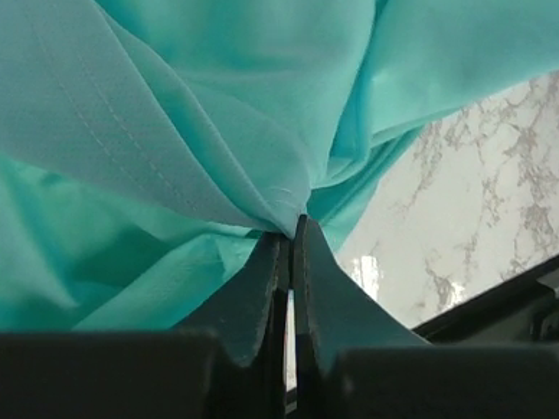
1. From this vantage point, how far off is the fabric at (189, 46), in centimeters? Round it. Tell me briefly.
That's 23 centimetres.
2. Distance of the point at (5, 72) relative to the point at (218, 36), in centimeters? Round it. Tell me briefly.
I get 9 centimetres.
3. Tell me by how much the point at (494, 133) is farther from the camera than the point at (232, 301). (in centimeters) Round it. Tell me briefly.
It's 28 centimetres farther away.
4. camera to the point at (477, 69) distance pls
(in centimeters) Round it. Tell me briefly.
It's about 29 centimetres away.
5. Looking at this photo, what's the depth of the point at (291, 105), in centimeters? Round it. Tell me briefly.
22 centimetres.
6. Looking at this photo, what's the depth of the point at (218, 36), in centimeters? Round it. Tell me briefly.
The depth is 23 centimetres.
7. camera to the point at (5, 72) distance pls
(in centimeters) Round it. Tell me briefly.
Depth: 19 centimetres.
